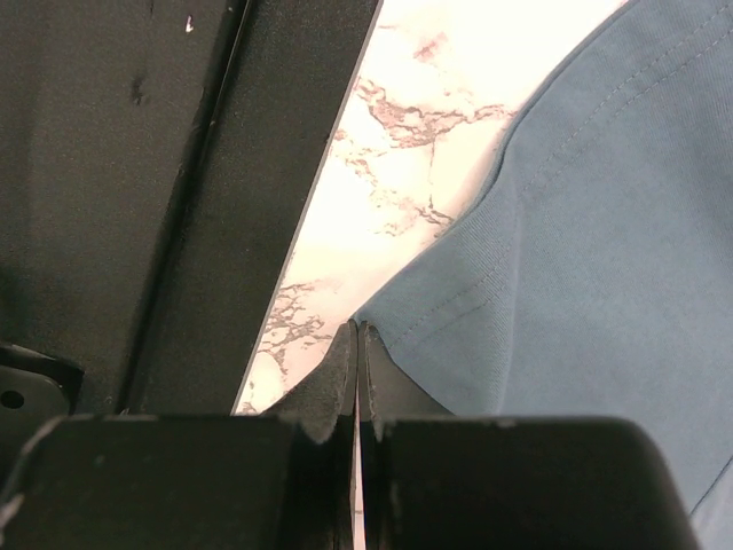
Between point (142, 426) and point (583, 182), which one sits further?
point (583, 182)

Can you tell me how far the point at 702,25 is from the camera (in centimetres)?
13.8

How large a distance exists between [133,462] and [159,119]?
0.11 m

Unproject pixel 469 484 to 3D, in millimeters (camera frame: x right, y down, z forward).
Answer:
(7, 14, 31)

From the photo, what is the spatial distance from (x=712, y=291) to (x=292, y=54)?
0.572ft

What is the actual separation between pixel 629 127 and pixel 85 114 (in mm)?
164

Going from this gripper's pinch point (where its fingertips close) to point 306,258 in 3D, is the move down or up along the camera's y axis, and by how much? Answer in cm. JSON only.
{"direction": "up", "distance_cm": 2.6}

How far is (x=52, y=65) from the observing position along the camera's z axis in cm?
11.4

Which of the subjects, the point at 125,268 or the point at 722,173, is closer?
the point at 125,268

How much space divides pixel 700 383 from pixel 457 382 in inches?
4.22

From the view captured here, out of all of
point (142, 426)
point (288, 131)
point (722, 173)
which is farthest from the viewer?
point (722, 173)

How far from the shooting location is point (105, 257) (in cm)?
13.0

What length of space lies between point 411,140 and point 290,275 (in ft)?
0.18

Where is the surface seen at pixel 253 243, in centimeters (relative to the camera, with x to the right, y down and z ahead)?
(-3.4, -1.0, 13.8)

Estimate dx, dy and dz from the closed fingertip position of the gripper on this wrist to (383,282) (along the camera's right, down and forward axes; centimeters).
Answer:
(0.8, -1.9, -0.1)

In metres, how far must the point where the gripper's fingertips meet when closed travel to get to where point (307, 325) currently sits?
0.02

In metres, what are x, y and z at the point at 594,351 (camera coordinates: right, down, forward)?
(0.088, 0.028, 0.169)

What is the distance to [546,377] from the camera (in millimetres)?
168

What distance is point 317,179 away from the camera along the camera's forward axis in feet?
0.44

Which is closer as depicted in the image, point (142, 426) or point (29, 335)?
point (142, 426)

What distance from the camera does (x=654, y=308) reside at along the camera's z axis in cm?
16.8

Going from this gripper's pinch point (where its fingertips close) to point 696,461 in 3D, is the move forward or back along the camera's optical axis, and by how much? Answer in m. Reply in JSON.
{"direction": "forward", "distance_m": 0.046}

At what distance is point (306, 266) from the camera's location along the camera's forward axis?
0.14 meters

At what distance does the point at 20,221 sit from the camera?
4.87 inches

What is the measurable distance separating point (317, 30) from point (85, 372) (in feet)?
0.41

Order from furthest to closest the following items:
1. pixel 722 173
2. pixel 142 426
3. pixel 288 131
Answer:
pixel 722 173 > pixel 288 131 > pixel 142 426

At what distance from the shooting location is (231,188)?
0.13 meters
